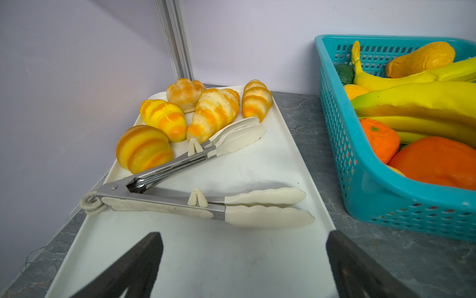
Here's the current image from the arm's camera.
- In the wrist camera's image, what's the vertical gap between the white tray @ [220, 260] and the gripper's pointing direction (cm)?
- Down: 8.3 cm
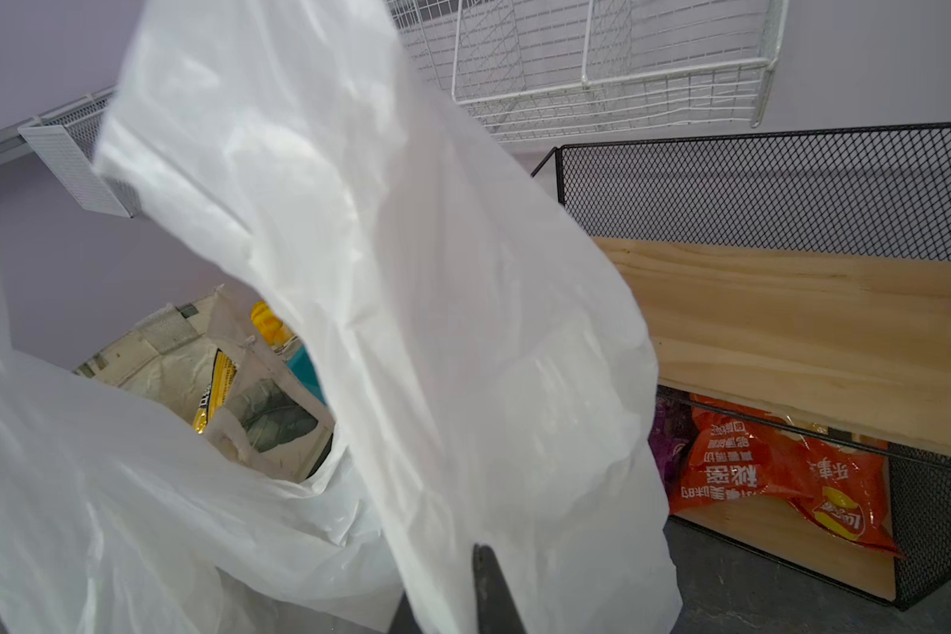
- In the wrist camera's image, what's the vertical gap between the black rack @ [910, 190] and the gripper's pointing direction (cm)?
- Up: 5.0 cm
